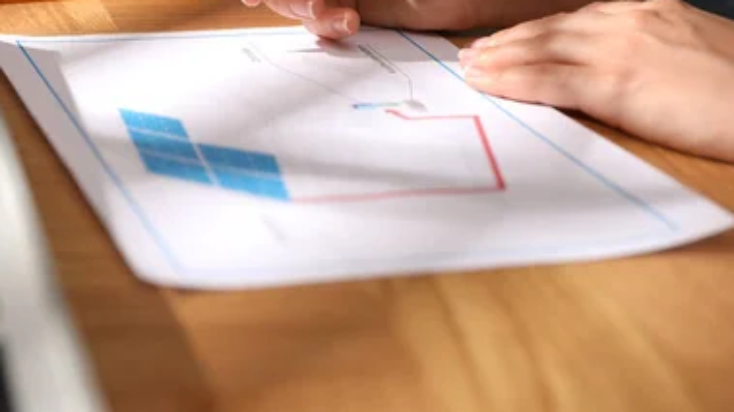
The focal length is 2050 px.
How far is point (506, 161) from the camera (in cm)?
79.7
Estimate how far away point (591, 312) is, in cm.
71.3
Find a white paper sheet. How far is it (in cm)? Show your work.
Location: (332, 161)
Edge pixels: (30, 109), (733, 219)
Apparent size = √((733 − 30)² + (219 − 109)²) = 712 px
Physical size ≈ 27.2 cm
Depth = focal length × physical size ÷ apparent size = 2050 × 27.2 ÷ 712 = 78.3 cm
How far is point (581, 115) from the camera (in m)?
0.85
